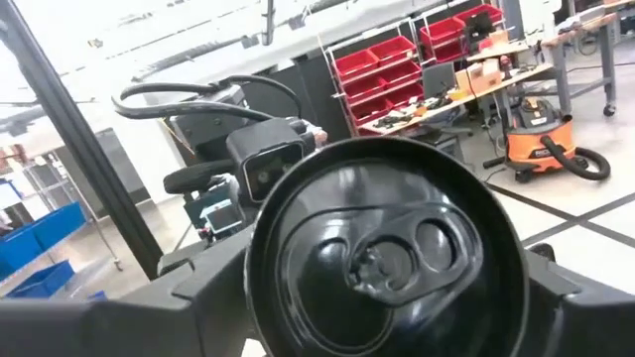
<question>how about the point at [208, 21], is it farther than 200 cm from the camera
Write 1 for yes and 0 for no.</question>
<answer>1</answer>
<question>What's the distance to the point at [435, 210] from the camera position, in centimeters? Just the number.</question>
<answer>7.8</answer>
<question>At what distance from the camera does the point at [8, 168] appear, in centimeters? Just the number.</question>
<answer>316.0</answer>
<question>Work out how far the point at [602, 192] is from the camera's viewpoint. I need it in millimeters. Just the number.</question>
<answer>2232</answer>
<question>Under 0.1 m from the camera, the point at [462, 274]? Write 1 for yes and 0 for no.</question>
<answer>1</answer>
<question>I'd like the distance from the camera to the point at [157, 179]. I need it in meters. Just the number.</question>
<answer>5.180</answer>
